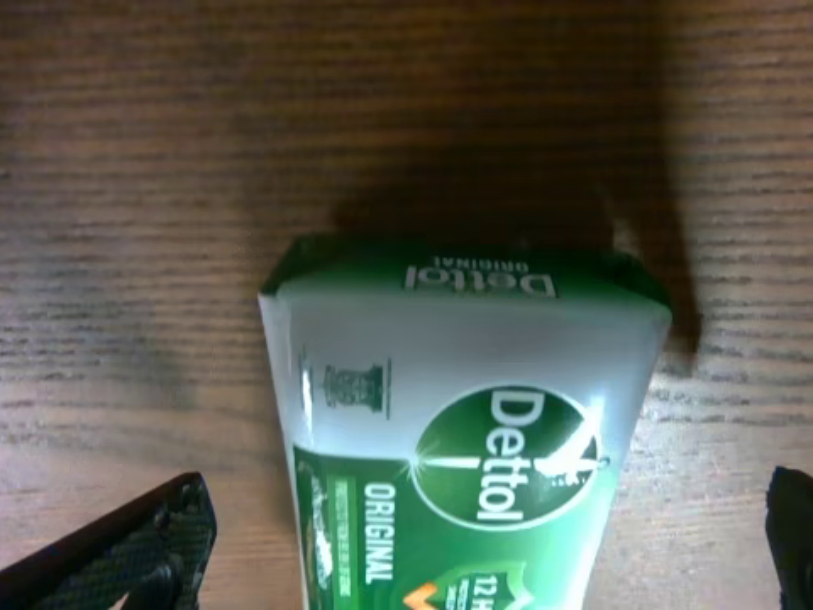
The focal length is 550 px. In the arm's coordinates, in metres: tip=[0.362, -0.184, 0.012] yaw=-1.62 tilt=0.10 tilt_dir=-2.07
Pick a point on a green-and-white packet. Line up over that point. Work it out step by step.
Green-and-white packet: at (464, 358)
Spot straight below the gripper: (474, 505)
Error right in the picture: about -0.002 m
Error up in the picture: about 0.034 m
Picture right, in the arm's axes = (cos(yaw), sin(yaw)) = (cos(-1.62), sin(-1.62)) = (-0.049, -0.999)
Picture up, in the arm's axes = (-sin(yaw), cos(yaw)) = (0.999, -0.049)
Move = error right * picture right + error up * picture up = -0.002 * (-0.049, -0.999) + 0.034 * (0.999, -0.049) = (0.034, 0.000) m
Target = tip + move = (0.362, -0.184) + (0.034, 0.000) = (0.396, -0.184) m
Distance to move = sqrt(0.034^2 + 0.000^2) = 0.034 m
Lined up before moving (within 0.02 m)? 0.034 >= 0.02, so no
